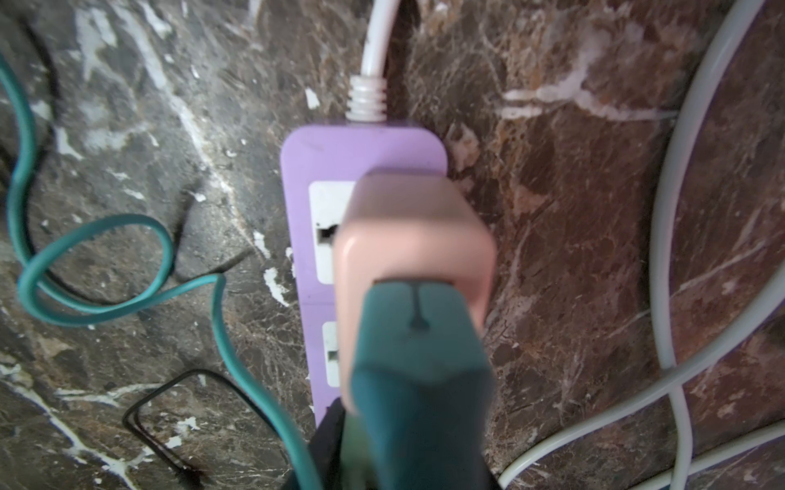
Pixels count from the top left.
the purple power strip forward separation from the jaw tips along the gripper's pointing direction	0.020m
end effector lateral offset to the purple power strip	left: 0.020m
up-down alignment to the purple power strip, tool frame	up: 0.077m
